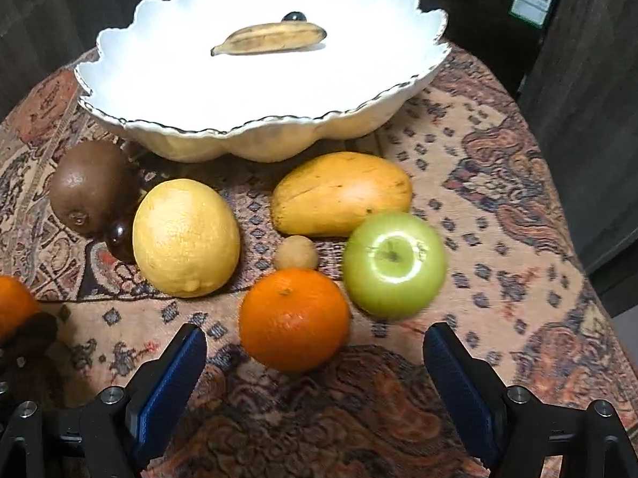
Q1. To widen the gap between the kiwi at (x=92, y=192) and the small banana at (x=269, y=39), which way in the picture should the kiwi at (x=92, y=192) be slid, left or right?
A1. left

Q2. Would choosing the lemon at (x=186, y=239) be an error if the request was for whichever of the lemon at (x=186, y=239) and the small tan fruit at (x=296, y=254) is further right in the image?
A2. yes

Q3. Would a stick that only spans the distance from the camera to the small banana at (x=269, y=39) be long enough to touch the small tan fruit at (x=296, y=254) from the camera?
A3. yes

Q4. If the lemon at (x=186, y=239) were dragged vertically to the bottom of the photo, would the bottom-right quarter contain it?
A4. no

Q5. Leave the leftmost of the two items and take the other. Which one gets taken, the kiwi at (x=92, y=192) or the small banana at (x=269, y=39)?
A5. the small banana

